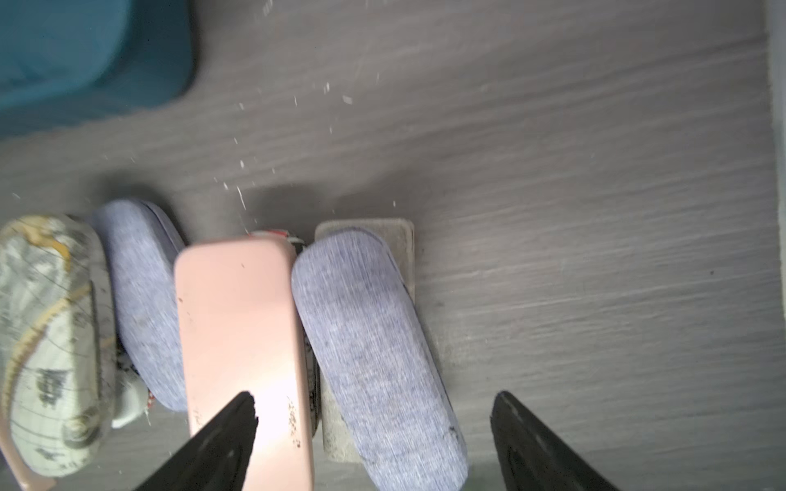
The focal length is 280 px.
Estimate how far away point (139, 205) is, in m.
0.209
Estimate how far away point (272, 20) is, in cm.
20.6
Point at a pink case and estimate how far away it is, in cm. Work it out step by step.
Location: (241, 331)
Endpoints: (184, 372), (304, 361)
Apparent span = √((304 - 184)² + (372 - 361)²) = 121 px
True span ≈ 7.3 cm
Distance = focal length · true span / apparent span = 280 · 7.3 / 121 = 16.9 cm
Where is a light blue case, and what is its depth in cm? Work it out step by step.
Location: (140, 237)
Endpoints: (129, 199), (180, 411)
Apparent span = √((180 - 129)² + (411 - 199)²) = 218 px
True span ≈ 15.6 cm
Distance = focal length · true span / apparent span = 280 · 15.6 / 218 = 20.0 cm
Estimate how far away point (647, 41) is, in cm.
18.2
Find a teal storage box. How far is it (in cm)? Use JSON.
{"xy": [96, 58], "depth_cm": 14.6}
